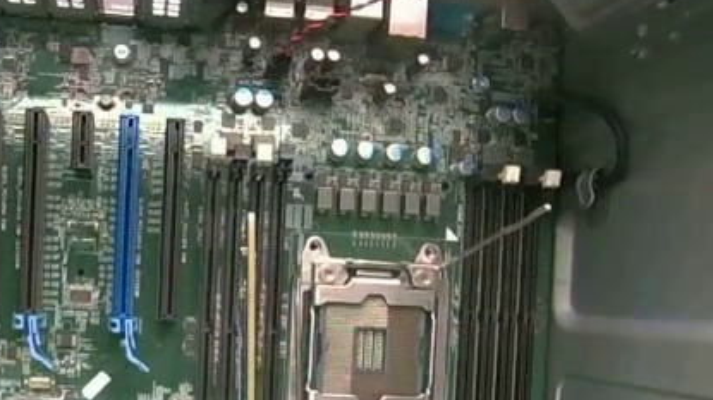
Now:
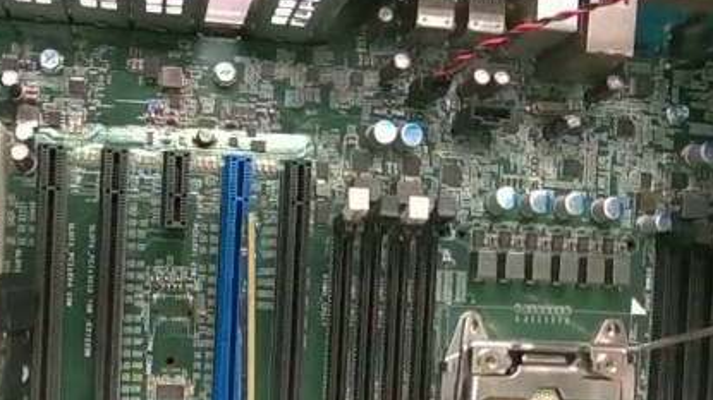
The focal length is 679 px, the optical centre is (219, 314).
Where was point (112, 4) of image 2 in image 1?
[31, 0]
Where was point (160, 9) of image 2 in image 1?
[67, 4]
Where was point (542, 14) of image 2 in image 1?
[353, 5]
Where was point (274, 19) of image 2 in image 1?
[154, 11]
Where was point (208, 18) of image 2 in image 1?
[107, 10]
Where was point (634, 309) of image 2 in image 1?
[448, 237]
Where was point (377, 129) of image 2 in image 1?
[237, 94]
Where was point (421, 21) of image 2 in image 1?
[268, 12]
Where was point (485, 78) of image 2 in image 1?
[320, 55]
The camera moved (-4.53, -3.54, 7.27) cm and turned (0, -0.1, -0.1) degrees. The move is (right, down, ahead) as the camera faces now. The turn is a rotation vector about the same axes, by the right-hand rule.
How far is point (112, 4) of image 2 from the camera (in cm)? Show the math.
In image 1: (31, 0)
Lens distortion: small
With the camera's turn undone = (31, 0) rotated by (0, 0.1, 0.1) degrees = (33, 0)
Shift in x = 33 - 112 = -79 px
Pixels from centre = 33 - 219 = -186 px
Depth = (focal length * move right - pixels from centre * move ahead) / shift = (679 * (-4.53) - (-186) * 7.27) / (-79) = (-3075.87 - (-1352.22)) / (-79) = -1723.65 / (-79) = 21.8 cm
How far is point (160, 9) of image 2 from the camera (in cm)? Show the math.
In image 1: (67, 4)
Lens distortion: small
With the camera's turn undone = (67, 4) rotated by (0, 0.1, 0.1) degrees = (69, 4)
Shift in x = 69 - 160 = -91 px
Pixels from centre = 69 - 219 = -150 px
Depth = (focal length * move right - pixels from centre * move ahead) / shift = (679 * (-4.53) - (-150) * 7.27) / (-91) = (-3075.87 - (-1090.5)) / (-91) = -1985.37 / (-91) = 21.8 cm
